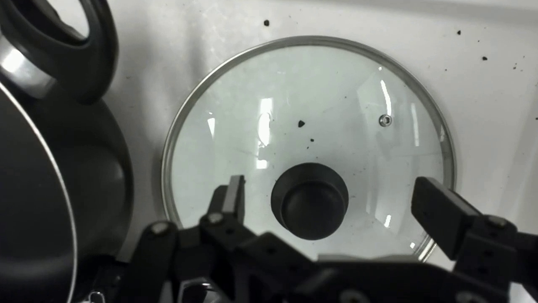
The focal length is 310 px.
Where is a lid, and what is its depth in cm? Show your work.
Position in the image: (311, 117)
Opposite edges: (178, 112), (454, 179)
Apparent span = √((454 - 178)² + (179 - 112)²) = 284 px
Physical span ≈ 23.4 cm
Depth = focal length · physical span / apparent span = 310 · 23.4 / 284 = 25.5 cm
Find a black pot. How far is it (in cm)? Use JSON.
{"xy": [66, 173], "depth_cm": 18.6}
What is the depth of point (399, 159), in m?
0.256
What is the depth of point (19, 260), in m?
0.291
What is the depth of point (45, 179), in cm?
27.6
